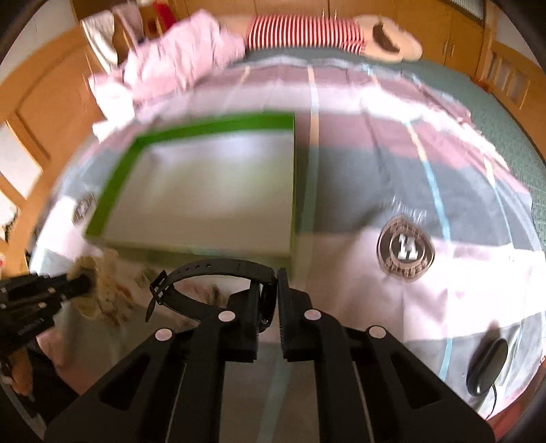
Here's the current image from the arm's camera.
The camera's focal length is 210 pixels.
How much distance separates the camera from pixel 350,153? 298 mm
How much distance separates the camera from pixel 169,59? 455 mm
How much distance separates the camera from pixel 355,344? 62 mm
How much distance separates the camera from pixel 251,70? 534 mm
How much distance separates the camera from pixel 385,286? 195 mm
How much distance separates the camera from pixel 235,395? 157 mm
